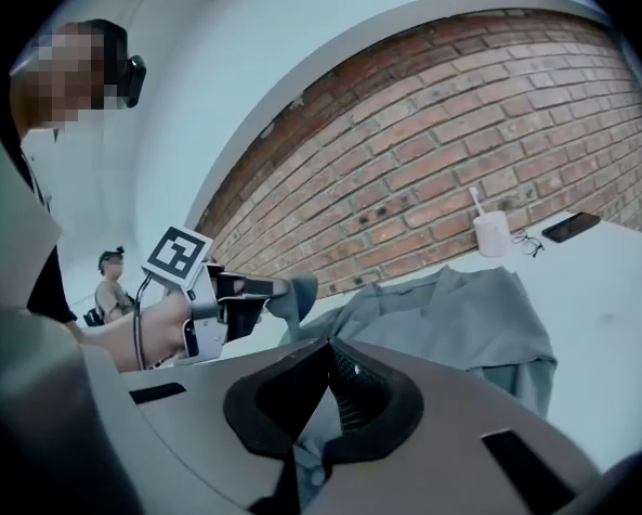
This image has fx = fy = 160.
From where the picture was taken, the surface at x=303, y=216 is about 58 cm away.
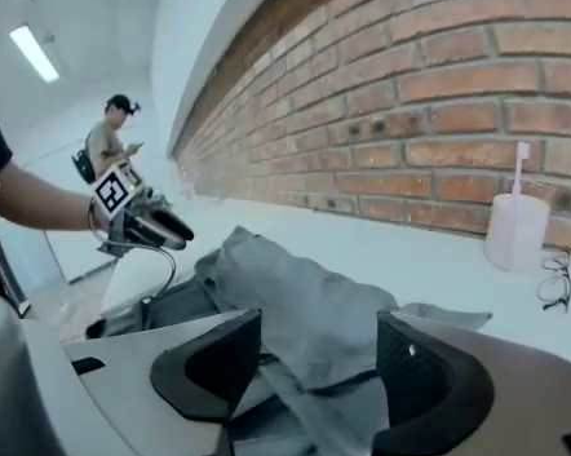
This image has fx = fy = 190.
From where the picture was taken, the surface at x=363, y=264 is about 30 cm away.
